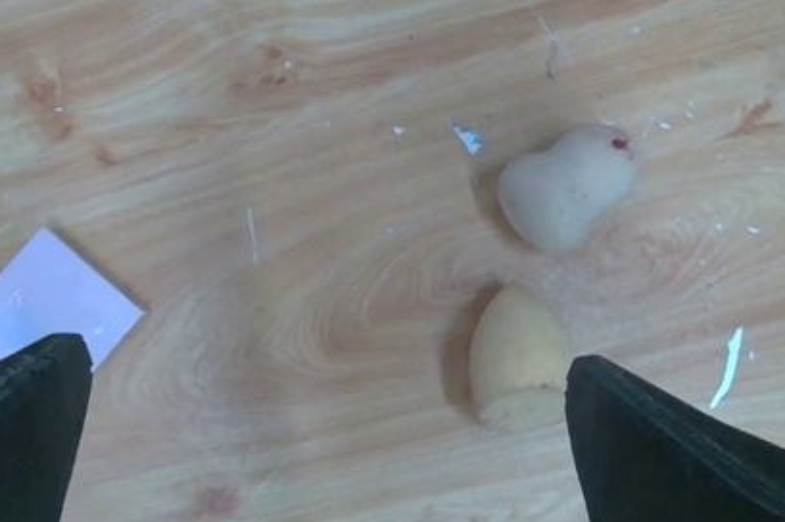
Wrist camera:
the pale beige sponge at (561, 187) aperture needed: 3 centimetres
